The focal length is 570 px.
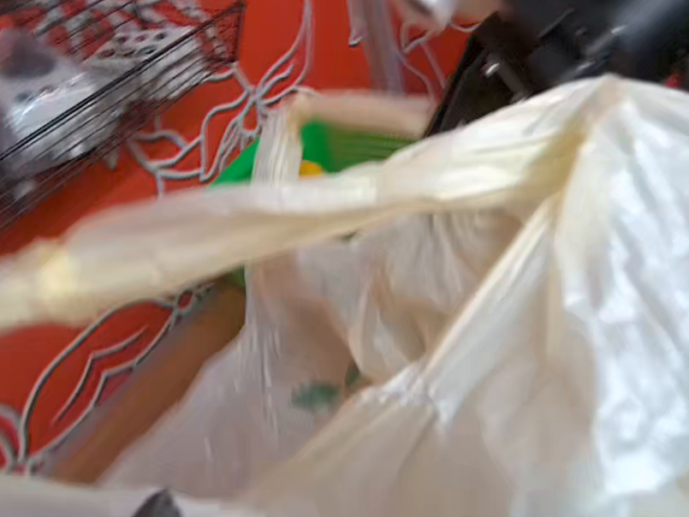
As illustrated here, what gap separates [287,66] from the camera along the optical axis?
763 millimetres

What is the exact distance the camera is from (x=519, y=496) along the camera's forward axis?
0.283 ft

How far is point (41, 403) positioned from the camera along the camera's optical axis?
59.6 centimetres

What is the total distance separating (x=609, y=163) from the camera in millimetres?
112

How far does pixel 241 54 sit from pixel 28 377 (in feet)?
1.333

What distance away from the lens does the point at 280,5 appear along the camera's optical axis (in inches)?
28.64

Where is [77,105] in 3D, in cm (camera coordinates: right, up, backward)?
(-17.4, 9.5, -36.8)

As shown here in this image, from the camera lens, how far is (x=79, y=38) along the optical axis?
0.505 m

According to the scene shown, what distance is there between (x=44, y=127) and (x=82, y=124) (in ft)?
0.108

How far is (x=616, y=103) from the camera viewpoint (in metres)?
0.118

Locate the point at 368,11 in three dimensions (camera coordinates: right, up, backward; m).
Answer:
(0.038, 0.362, -0.859)

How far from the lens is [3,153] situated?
34.0 cm

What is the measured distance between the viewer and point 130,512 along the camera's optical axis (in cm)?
13.7

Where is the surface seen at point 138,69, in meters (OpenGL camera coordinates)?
(-0.146, 0.127, -0.397)
